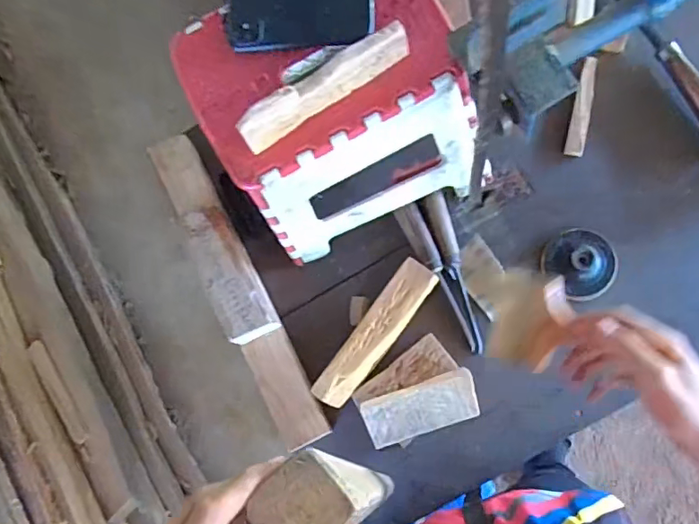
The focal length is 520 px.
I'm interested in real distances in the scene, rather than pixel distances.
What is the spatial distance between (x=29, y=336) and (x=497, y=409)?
1199 millimetres

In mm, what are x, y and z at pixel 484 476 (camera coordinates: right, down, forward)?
(173, 275, 625)

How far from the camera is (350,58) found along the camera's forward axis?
0.529m

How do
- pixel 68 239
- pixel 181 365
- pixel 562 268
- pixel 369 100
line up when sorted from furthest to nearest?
pixel 181 365, pixel 68 239, pixel 562 268, pixel 369 100

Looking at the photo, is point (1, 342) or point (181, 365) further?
point (181, 365)

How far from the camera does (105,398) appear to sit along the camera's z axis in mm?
1334

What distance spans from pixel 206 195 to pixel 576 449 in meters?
1.072

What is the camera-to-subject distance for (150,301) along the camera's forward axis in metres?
1.743

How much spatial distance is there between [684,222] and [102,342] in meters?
1.329

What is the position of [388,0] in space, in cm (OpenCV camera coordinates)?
(4.4, -26.2, 57.6)

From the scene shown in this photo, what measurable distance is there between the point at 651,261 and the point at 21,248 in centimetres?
145.3

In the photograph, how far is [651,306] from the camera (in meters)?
0.641

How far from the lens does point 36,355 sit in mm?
1317

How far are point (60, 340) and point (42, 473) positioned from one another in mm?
329

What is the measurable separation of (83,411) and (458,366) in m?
1.031

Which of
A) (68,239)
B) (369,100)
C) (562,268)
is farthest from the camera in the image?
(68,239)

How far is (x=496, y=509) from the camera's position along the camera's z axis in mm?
489

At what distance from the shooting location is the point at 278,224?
63.5 cm

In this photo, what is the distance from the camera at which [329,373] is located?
2.104 ft

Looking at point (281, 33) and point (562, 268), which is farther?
point (562, 268)

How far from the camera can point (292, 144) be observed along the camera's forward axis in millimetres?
543

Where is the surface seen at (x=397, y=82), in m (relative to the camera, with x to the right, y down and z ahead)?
(0.052, -0.173, 0.546)

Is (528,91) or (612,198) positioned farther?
(612,198)
